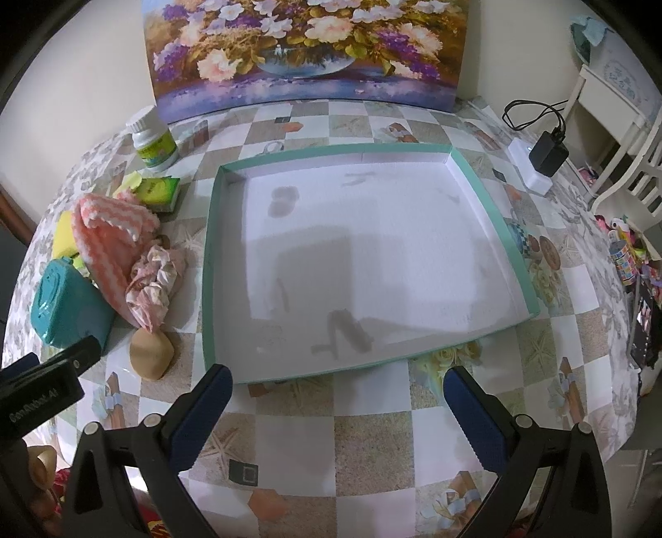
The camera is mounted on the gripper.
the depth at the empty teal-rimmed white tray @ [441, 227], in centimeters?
Approx. 25.1 cm

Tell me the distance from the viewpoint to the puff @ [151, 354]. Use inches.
Approx. 7.2 in

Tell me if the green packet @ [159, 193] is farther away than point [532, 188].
No

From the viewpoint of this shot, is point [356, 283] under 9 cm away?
No

